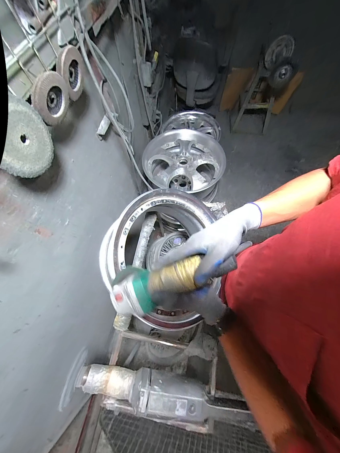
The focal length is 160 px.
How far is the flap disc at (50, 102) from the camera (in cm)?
33.2
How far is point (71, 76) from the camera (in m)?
0.365
